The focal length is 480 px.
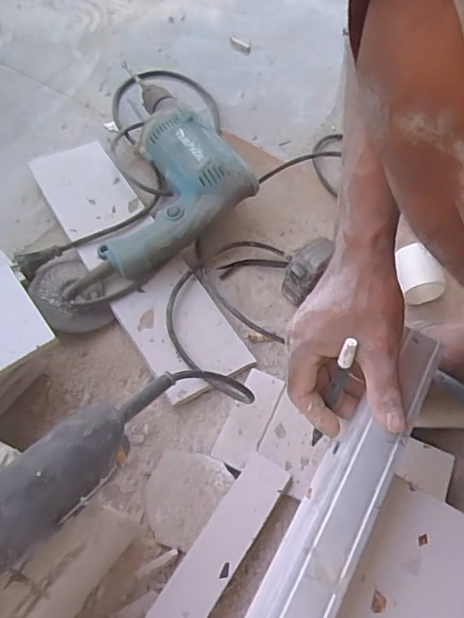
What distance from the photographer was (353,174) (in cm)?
34.2

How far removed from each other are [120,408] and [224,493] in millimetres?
154

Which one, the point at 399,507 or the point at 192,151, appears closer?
the point at 399,507

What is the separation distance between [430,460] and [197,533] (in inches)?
8.92

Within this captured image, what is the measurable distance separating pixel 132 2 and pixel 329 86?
405mm

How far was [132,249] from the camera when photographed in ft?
1.702

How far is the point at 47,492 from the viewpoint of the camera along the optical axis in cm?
29.5

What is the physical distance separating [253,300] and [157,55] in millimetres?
500

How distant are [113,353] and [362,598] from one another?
32.0cm

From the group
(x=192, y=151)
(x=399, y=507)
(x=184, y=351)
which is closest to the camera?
(x=399, y=507)

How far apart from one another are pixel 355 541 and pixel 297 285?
0.926ft

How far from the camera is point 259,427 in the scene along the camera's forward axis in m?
0.468

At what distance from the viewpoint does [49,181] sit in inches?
23.78

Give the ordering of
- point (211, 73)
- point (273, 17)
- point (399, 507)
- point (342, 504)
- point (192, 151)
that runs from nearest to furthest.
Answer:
point (342, 504), point (399, 507), point (192, 151), point (211, 73), point (273, 17)

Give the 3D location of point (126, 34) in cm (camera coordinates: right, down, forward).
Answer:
(-18.0, -46.8, 81.9)

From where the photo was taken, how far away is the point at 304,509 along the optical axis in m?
0.336

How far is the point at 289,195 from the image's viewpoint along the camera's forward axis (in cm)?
64.3

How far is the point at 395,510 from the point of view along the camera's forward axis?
0.341 metres

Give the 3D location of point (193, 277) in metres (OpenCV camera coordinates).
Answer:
(-0.043, -0.036, 0.550)

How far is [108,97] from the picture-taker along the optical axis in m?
0.732

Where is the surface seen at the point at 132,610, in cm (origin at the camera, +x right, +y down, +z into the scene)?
(-7.9, 24.1, 38.5)

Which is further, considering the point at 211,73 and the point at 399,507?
the point at 211,73

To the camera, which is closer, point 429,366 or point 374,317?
point 374,317
